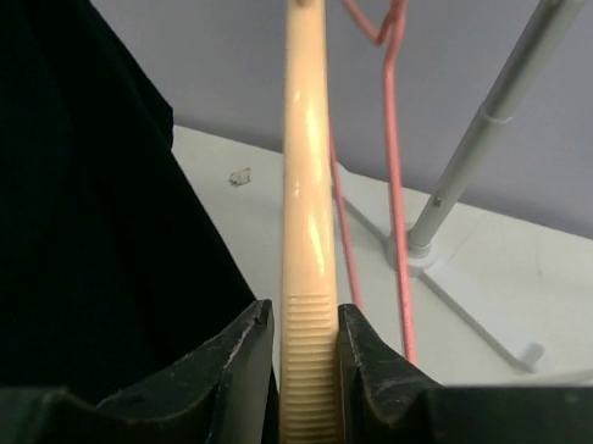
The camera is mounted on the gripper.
> How far must the jaws travel forward to reach the level of the black garment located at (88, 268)?
50 millimeters
> can u tell if the black garment is left or right of gripper
left
